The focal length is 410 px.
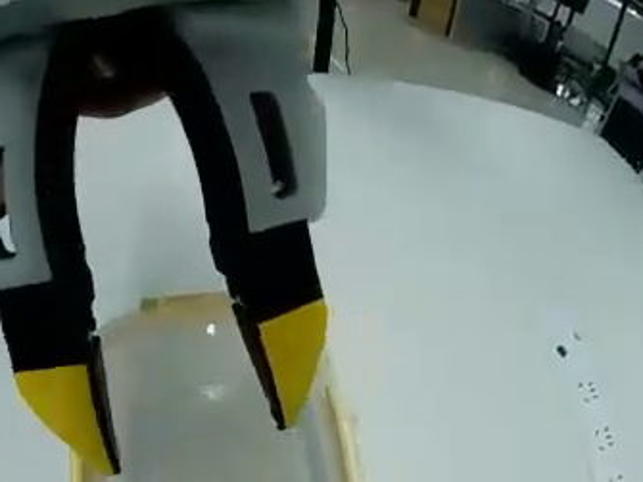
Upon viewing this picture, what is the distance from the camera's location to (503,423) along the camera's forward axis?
245mm

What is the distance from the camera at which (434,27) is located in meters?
4.119

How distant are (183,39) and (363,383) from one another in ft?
0.736

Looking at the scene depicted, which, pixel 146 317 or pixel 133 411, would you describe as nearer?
pixel 133 411

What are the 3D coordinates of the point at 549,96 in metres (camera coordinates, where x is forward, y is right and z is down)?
(3.579, 2.416, -1.618)

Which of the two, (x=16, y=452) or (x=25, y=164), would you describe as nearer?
(x=25, y=164)

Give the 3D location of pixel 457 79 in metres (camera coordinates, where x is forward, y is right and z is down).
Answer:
(3.028, 1.148, -1.358)

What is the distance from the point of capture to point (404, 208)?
38.7cm

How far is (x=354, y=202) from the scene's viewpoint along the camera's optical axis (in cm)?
37.8

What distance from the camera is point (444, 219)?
0.388 m

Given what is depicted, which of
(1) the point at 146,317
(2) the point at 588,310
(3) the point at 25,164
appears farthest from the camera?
(2) the point at 588,310

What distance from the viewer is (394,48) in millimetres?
3274

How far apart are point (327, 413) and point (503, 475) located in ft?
0.431

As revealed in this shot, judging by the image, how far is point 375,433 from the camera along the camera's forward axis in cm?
22.6

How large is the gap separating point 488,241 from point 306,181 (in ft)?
1.068

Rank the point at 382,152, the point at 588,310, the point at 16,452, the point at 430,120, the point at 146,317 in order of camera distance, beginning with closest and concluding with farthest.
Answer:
the point at 16,452 < the point at 146,317 < the point at 588,310 < the point at 382,152 < the point at 430,120

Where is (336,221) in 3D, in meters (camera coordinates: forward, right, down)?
(0.355, 0.014, -0.017)

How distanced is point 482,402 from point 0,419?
0.330m

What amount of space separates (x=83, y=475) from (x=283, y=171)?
0.666 ft

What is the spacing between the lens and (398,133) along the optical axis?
1.638ft

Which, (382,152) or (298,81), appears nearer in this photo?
(298,81)

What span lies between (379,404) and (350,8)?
16.293ft

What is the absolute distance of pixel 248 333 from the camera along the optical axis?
0.368ft
